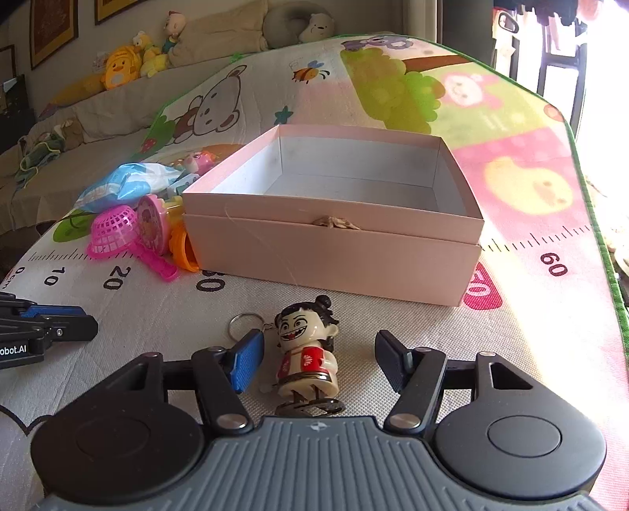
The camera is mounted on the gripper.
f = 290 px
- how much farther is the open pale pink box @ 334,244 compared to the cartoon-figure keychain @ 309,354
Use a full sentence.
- The range offset of the open pale pink box @ 334,244 beyond the cartoon-figure keychain @ 309,354 is 2.2 inches.
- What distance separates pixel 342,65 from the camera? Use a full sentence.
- Along the camera's viewing axis, pixel 342,65 is 18.6 inches out.
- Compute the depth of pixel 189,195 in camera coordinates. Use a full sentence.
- Looking through the camera, pixel 189,195 is about 7.1 inches away.
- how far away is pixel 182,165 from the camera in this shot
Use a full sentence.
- Pixel 182,165 is at a depth of 13.7 inches.
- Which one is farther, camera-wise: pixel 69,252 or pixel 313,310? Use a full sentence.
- Checking pixel 69,252 against pixel 313,310, the farther from the camera turns out to be pixel 69,252.
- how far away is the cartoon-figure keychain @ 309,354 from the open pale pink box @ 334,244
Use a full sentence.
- The open pale pink box @ 334,244 and the cartoon-figure keychain @ 309,354 are 3.0 inches apart.
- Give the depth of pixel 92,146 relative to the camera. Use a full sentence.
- In this image, the depth of pixel 92,146 is roughly 42.0 inches.
